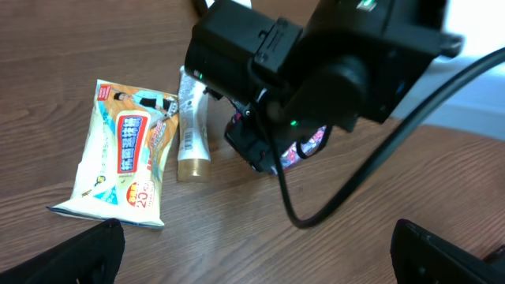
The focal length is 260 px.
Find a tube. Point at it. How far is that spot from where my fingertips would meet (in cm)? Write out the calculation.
Where the fingertips would meet: pixel (250, 233), depth ≈ 9.5 cm
Tube: pixel (191, 134), depth ≈ 36.8 cm
Forward = object depth − fingertip depth = 36.8 − 9.5 = 27.3 cm
Right of the fingertips ≈ -8.8 cm
Down from the fingertips ≈ -4.6 cm
Straight-line distance = √(forward² + right² + down²) = √(27.3² + (-8.8)² + (-4.6)²) = 29.0 cm
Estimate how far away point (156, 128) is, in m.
0.368
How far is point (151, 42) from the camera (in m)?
0.465
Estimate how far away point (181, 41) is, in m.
0.483
